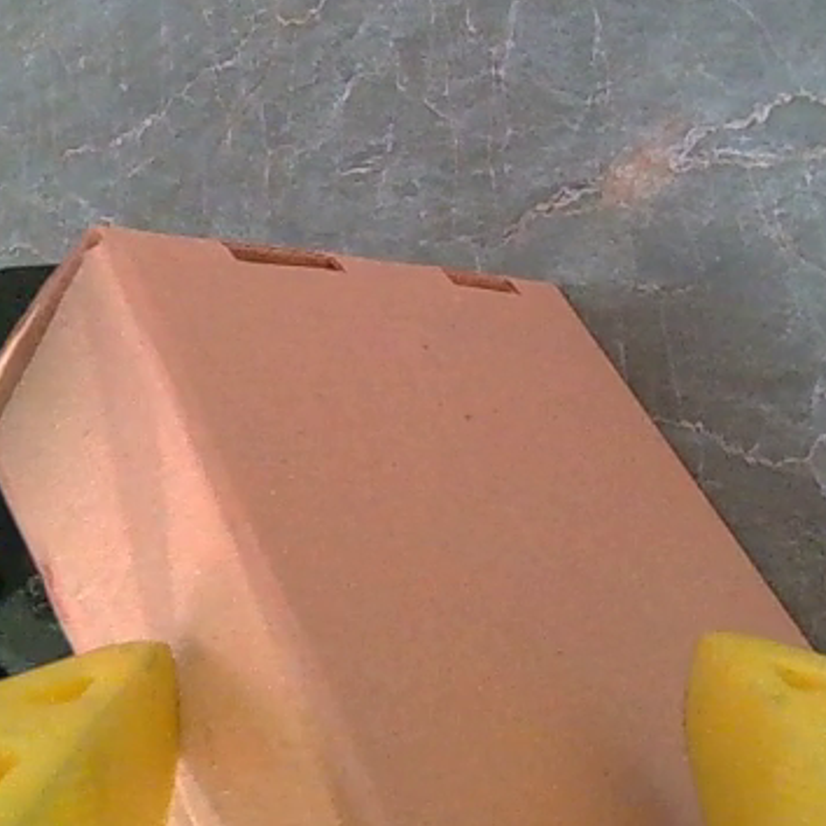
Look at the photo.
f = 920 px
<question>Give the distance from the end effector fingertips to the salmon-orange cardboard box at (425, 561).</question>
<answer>1.4 cm.</answer>
